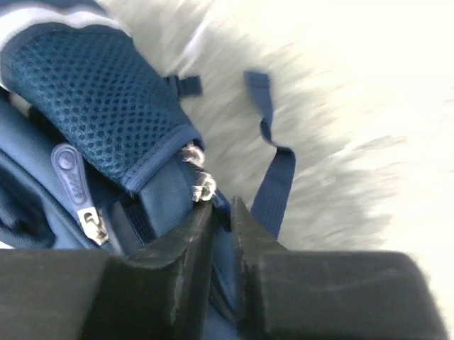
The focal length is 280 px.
Query: How far ahead along the tool axis is the bag at (106,139) from the TCP?
Result: 0.007m
Query: What's the lateral misalignment of the bag at (106,139) relative to the jaws?
[a] 0.051m to the right
[b] 0.051m to the left
Result: b
